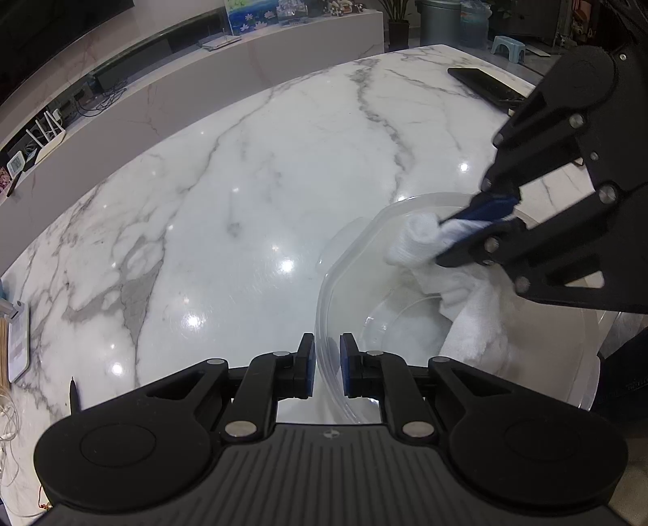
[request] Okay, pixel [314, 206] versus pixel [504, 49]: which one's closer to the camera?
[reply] Pixel [314, 206].
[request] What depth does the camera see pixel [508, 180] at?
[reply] 5.0 inches.
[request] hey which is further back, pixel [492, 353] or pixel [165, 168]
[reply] Pixel [165, 168].
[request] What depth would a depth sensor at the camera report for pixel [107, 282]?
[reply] 10.1 inches.
